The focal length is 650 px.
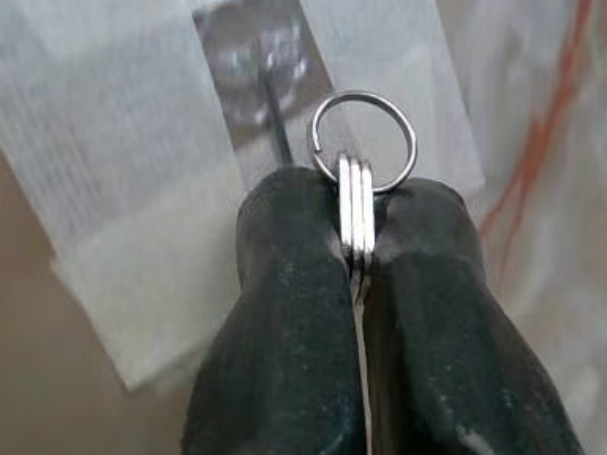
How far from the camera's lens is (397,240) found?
88 millimetres

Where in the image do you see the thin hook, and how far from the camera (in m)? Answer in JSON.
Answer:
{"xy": [280, 136], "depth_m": 0.115}

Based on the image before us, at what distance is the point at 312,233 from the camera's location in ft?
0.300

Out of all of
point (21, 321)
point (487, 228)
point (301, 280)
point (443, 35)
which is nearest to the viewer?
point (301, 280)

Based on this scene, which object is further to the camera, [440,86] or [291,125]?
[440,86]

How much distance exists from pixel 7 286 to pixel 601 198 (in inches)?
6.81

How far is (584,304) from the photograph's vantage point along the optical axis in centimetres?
20.9

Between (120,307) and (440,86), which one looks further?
(440,86)

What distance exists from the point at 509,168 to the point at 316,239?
0.091 m

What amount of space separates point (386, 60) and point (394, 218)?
0.143 ft

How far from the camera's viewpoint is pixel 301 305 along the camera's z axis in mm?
68

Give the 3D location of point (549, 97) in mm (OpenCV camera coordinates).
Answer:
(65, -34, 167)

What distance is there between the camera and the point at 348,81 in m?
0.122

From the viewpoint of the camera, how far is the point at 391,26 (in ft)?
0.412

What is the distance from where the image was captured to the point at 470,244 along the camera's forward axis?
8.7cm

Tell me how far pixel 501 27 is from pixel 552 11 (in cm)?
2.1

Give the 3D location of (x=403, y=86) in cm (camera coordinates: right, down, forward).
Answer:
(2.1, -3.0, 13.2)

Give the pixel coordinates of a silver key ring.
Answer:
(364, 141)

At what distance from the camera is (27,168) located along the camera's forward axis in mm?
92
